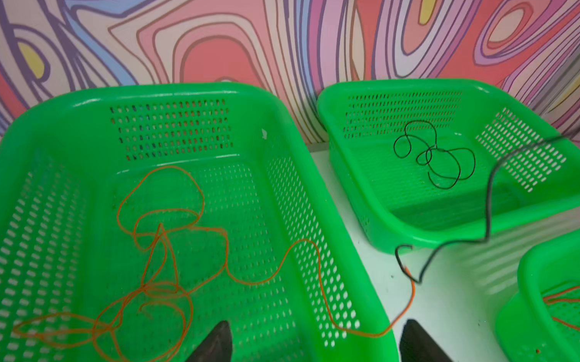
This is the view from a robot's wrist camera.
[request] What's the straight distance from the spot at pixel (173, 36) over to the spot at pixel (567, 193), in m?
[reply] 0.563
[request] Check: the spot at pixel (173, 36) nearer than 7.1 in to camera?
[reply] nope
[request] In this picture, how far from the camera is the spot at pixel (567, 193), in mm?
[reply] 335
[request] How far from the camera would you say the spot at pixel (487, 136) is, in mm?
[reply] 454
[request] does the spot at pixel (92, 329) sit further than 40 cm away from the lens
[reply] nope
